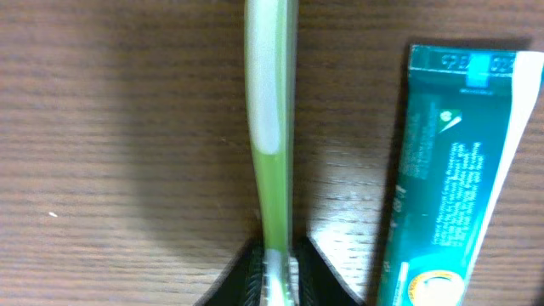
- the spot at pixel (54, 40) depth (from camera): 7.2 centimetres
- real distance the spot at pixel (258, 169) to the spot at pixel (491, 90): 6.6 centimetres
- the spot at pixel (82, 218) range from camera: 9.1 centimetres
